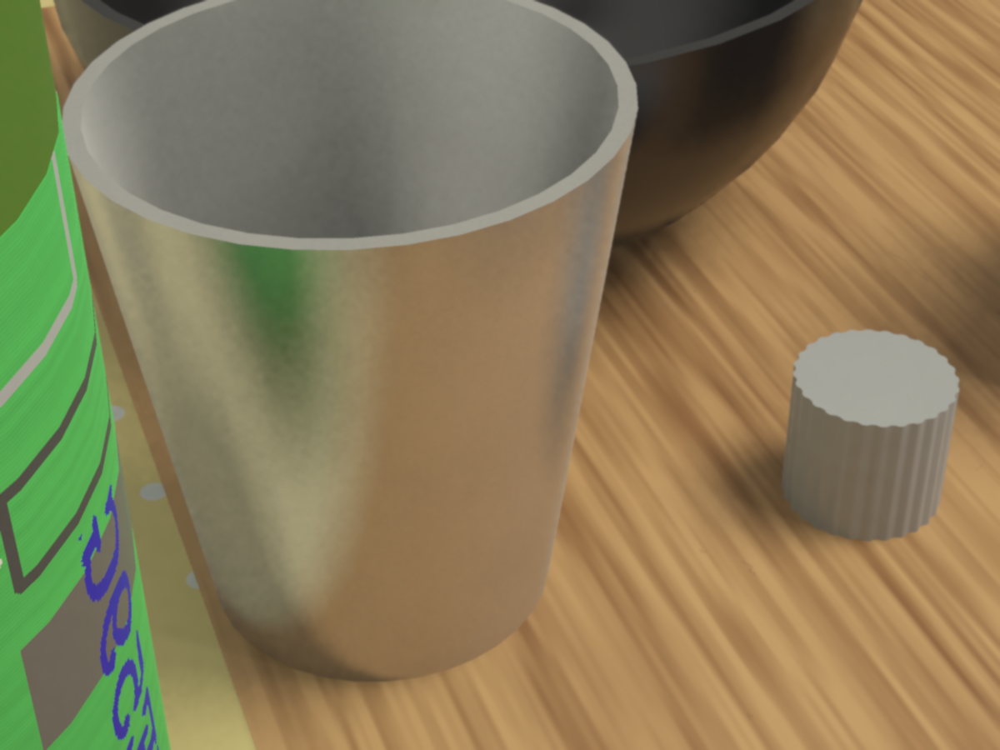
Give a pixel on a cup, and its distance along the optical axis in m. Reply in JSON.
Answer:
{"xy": [367, 359], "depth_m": 0.271}

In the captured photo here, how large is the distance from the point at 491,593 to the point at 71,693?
0.472ft

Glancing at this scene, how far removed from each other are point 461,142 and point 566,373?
0.060m

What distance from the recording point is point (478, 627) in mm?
324

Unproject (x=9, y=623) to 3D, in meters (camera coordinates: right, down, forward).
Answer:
(-0.045, 0.023, 0.169)

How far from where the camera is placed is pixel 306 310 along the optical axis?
0.866 feet

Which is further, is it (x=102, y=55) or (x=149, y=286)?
(x=102, y=55)

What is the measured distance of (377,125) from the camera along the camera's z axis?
0.339 m

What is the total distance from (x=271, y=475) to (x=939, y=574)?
13.3cm

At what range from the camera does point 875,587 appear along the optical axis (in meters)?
0.344

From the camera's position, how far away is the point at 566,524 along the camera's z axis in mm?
359

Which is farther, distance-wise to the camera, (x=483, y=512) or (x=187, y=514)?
(x=187, y=514)

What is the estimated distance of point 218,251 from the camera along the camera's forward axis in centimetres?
26.0

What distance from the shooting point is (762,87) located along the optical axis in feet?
1.218

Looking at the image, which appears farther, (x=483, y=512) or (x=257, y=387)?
(x=483, y=512)

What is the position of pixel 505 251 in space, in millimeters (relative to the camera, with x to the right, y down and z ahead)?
(1, -18, 265)

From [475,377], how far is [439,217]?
72 mm

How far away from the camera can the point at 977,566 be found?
1.142ft
